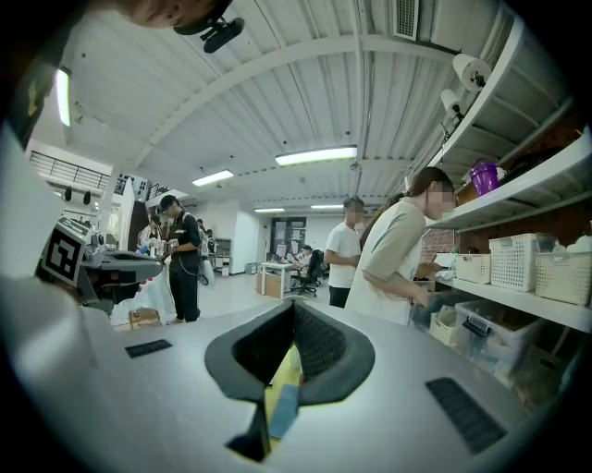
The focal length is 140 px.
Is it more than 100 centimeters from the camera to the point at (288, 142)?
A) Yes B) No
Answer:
A)
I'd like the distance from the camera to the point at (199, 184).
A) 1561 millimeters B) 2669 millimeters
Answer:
B)
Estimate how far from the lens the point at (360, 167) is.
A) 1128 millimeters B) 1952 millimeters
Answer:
B)
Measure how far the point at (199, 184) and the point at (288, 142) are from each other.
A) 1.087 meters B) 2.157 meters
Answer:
B)
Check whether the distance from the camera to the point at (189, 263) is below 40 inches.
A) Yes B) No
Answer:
B)
